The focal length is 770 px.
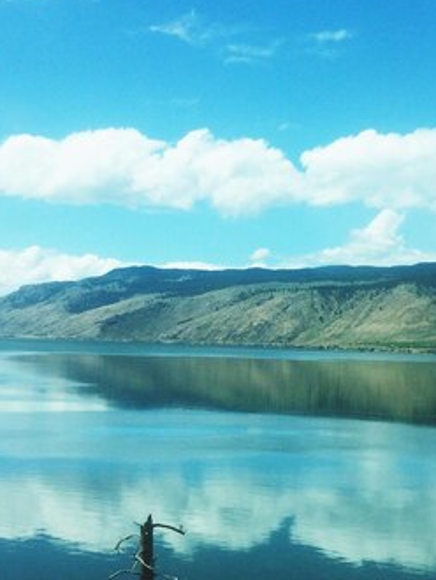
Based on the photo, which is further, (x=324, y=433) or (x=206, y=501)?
(x=324, y=433)

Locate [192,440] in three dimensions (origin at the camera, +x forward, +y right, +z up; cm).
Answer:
(6999, -227, -1380)

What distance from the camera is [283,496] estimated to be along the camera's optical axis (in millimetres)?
46741

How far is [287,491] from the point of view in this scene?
158 ft

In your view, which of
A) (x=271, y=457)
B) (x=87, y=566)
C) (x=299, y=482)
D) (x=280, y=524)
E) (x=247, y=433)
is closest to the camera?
(x=87, y=566)

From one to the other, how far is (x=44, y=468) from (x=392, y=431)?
38175 millimetres

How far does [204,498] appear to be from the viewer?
151ft

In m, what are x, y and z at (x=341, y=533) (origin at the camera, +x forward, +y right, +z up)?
(38.03, 6.22, -12.29)

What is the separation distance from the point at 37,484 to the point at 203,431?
93.2 ft

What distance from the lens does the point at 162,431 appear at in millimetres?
75630

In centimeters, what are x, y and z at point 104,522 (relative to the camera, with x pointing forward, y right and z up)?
(4001, -583, -1213)

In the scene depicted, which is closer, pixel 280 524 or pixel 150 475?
pixel 280 524

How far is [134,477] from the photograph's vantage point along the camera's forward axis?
5181 cm

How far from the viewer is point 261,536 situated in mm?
37144

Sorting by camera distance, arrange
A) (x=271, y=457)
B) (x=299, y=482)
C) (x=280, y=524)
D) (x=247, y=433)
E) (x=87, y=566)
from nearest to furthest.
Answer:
(x=87, y=566), (x=280, y=524), (x=299, y=482), (x=271, y=457), (x=247, y=433)

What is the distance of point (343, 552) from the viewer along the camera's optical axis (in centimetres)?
3456

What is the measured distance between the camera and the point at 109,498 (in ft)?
150

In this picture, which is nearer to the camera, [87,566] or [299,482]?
[87,566]

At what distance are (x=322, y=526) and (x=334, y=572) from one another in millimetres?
7784

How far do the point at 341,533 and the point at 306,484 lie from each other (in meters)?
12.3

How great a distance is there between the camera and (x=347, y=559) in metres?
33.6

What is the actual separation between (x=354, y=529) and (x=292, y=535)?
3526 millimetres

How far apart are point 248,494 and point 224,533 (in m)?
9.24
